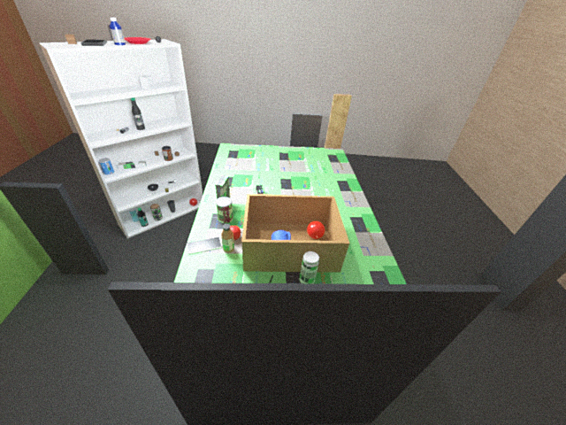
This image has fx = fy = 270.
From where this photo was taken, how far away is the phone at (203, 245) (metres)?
1.15 metres

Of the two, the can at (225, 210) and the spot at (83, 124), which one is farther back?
the spot at (83, 124)

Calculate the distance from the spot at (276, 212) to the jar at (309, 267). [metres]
0.38 metres

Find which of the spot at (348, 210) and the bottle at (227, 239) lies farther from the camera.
the spot at (348, 210)

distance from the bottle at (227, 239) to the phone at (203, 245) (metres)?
0.14 metres

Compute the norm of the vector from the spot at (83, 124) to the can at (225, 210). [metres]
1.44 metres

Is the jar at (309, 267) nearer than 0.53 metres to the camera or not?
no

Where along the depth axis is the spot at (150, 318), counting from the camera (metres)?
0.68 metres

